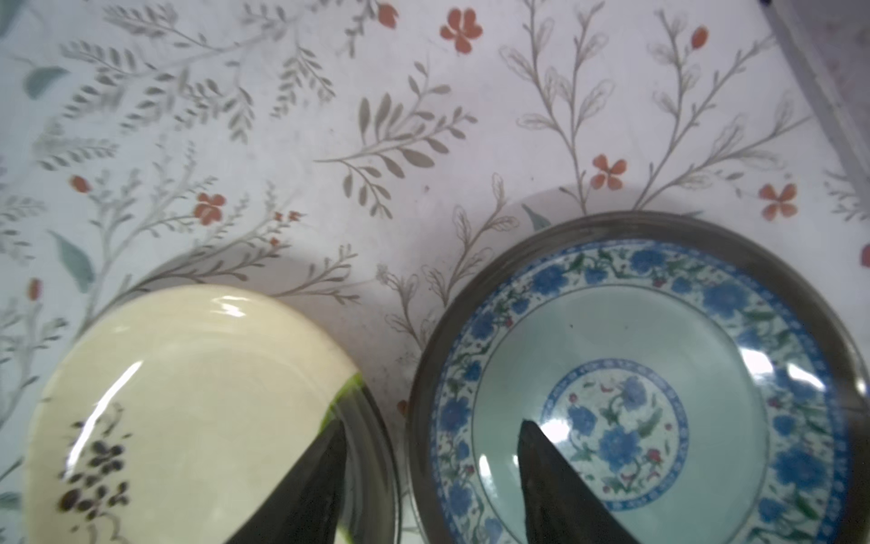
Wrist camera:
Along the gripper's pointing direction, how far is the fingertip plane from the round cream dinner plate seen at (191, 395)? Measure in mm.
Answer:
31mm.
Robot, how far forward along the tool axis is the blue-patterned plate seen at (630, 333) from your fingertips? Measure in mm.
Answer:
30mm.
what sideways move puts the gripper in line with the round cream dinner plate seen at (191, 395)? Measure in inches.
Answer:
Left 4.1in.
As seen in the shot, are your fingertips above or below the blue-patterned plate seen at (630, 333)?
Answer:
Below.
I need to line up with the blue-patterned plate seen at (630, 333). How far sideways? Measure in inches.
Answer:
Right 2.9in.
